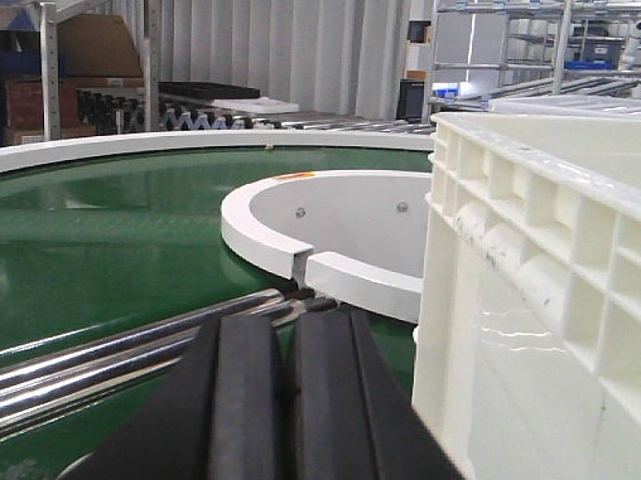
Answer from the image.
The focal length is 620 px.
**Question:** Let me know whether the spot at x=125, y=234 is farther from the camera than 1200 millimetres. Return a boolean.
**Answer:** False

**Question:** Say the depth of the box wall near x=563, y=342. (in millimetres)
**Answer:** 227 millimetres

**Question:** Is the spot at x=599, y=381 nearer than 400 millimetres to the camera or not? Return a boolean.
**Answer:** True

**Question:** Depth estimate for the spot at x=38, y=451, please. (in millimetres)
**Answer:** 411 millimetres

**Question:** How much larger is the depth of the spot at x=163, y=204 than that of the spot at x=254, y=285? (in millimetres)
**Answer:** 278 millimetres

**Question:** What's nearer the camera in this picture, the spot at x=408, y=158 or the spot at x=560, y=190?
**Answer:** The spot at x=560, y=190

